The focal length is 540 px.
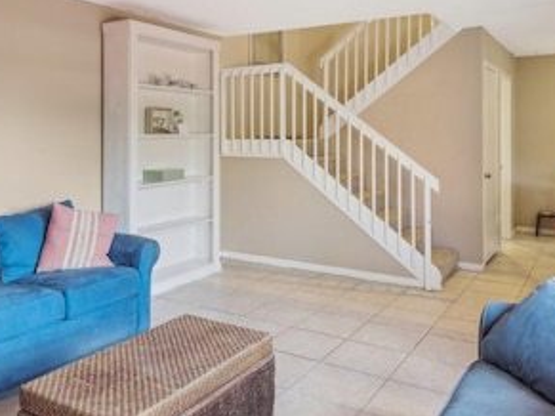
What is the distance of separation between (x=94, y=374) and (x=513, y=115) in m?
7.01

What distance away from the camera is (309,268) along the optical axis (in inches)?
220

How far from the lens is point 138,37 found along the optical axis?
14.5ft

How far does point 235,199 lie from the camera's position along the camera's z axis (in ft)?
19.6

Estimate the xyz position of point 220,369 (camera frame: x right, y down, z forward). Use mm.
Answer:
(-222, 598, 2108)

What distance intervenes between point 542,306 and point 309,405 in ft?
4.10

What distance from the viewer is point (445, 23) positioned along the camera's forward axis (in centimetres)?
520

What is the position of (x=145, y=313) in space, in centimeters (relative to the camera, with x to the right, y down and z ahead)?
(-89, 69, 366)

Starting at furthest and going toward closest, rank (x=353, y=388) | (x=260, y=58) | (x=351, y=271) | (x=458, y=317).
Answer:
(x=260, y=58)
(x=351, y=271)
(x=458, y=317)
(x=353, y=388)

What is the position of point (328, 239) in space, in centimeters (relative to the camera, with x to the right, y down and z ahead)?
(49, 29, 544)

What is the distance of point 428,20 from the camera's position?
5599mm

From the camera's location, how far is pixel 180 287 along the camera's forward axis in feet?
16.2

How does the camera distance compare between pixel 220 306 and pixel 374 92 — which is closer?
pixel 220 306

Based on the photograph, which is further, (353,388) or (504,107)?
(504,107)

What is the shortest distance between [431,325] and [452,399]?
213cm

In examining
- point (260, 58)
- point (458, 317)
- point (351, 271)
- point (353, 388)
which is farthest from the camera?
point (260, 58)

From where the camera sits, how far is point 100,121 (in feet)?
14.5

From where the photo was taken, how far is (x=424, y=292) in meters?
4.85

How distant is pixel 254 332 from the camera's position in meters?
2.44

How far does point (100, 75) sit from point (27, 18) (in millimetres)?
756

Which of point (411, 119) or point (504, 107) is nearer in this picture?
point (411, 119)

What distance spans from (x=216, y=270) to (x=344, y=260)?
4.14 ft

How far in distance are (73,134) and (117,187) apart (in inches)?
22.0
